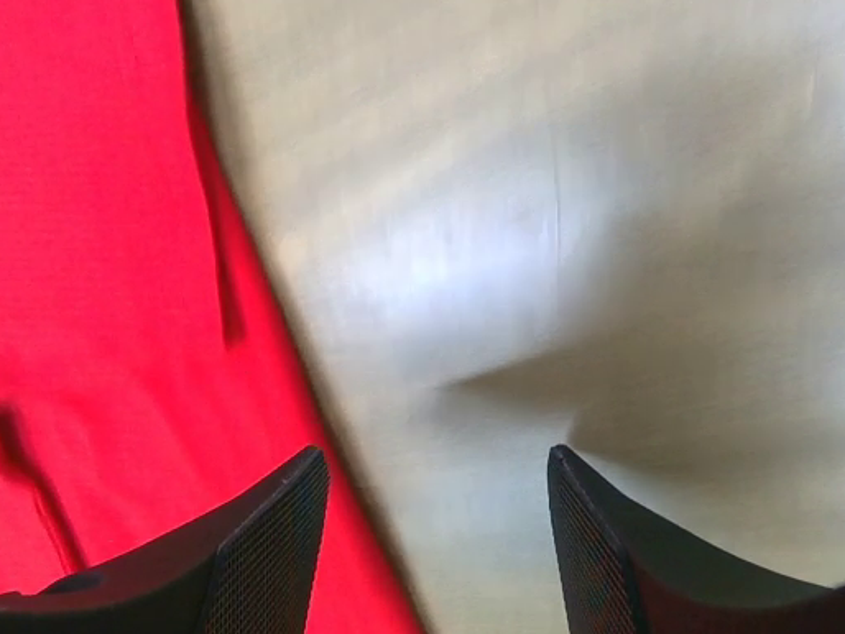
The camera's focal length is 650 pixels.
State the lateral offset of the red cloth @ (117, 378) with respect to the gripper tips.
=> Maybe 4.0 inches left.
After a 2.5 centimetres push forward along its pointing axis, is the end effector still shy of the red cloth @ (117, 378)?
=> Yep
